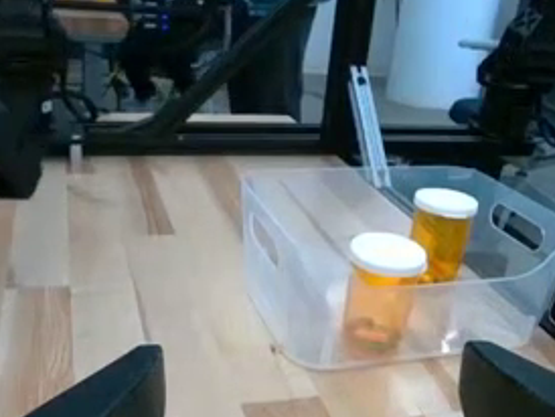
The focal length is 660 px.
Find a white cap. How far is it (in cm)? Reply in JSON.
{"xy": [387, 254], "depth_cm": 39.3}
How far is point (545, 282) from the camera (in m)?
0.429
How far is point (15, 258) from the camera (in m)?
0.497
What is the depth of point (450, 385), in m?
0.400
